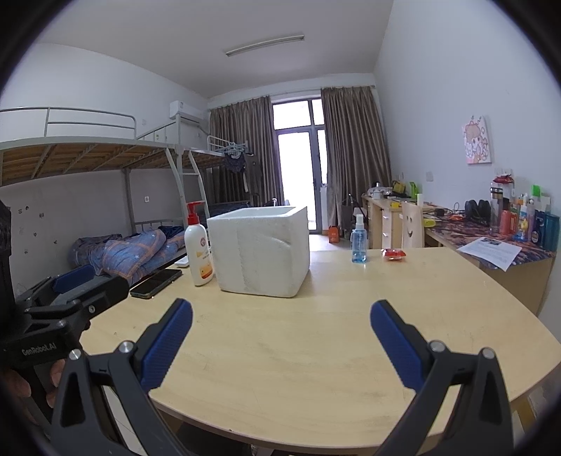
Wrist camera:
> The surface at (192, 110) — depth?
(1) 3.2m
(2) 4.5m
1
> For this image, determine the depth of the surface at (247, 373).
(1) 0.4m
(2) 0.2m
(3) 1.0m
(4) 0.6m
2
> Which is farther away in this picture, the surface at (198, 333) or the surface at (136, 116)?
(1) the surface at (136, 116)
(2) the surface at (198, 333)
1
